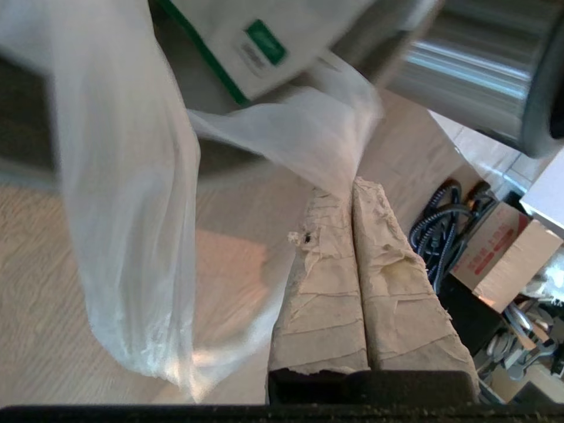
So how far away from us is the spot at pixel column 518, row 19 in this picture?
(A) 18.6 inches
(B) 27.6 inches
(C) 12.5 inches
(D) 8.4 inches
D
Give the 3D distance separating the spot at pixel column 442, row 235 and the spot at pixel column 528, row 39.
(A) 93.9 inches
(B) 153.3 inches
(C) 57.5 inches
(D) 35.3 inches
D
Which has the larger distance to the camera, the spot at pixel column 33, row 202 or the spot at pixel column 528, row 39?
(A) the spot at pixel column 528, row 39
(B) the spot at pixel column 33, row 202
B
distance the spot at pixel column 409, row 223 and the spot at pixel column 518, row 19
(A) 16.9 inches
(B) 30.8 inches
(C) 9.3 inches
B
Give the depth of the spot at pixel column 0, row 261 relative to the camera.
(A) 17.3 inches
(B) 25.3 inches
A
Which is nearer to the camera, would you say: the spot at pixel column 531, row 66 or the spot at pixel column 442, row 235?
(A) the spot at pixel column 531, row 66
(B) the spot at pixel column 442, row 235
A
